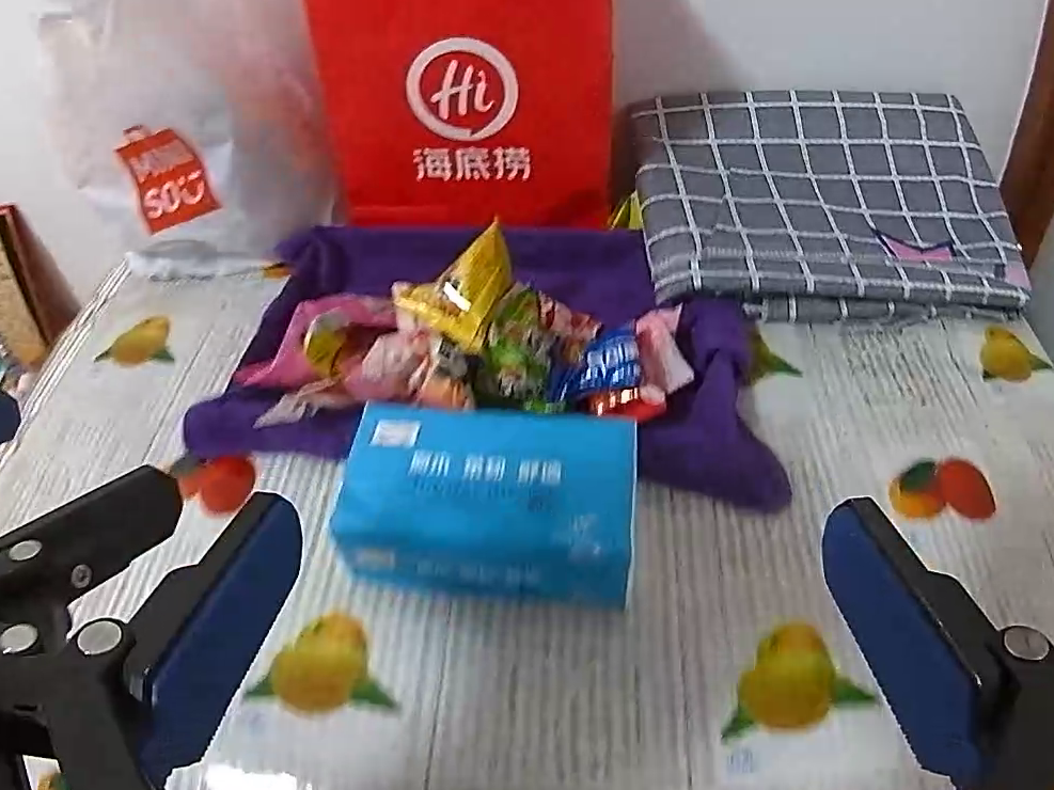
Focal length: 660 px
Claim one says the blue cookie packet at (499, 503) is the smaller object; claim two says the grey checked cloth at (796, 204) is the smaller object. Which is wrong, claim two or claim one? -> Claim two.
If each were laid down on its own shelf, which would need the shorter shelf, the grey checked cloth at (796, 204) or the blue cookie packet at (499, 503)? -> The blue cookie packet.
